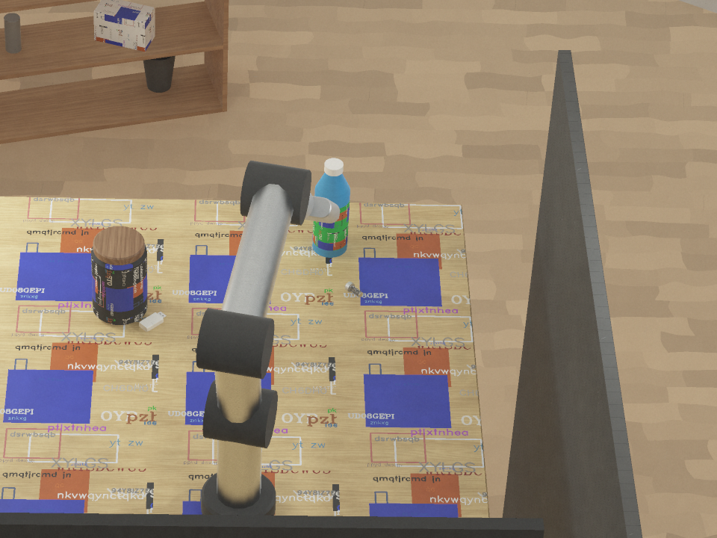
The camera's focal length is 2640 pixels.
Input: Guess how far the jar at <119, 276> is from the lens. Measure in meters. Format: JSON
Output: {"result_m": 4.05}
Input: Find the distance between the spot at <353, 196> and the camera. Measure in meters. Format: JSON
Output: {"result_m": 5.87}
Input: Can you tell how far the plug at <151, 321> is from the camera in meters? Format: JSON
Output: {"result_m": 4.12}
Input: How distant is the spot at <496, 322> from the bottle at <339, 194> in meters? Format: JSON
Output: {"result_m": 1.44}
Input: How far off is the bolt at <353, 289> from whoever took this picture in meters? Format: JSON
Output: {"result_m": 4.20}
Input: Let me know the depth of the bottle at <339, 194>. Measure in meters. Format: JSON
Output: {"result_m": 4.19}
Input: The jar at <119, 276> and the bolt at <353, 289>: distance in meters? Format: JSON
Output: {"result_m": 0.39}
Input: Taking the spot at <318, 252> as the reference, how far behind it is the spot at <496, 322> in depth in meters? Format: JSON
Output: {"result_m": 1.31}
